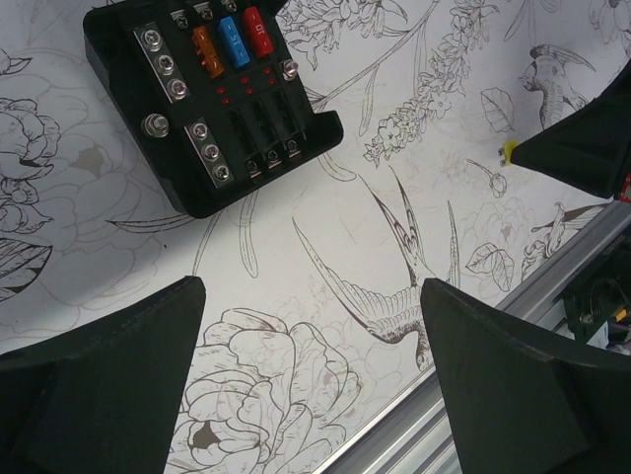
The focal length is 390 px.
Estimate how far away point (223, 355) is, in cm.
21.2
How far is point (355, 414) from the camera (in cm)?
26.5
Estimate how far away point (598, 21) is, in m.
0.366
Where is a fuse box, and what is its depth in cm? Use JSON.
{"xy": [200, 76], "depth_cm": 16.6}
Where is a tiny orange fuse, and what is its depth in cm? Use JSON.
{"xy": [202, 43], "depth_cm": 15.7}
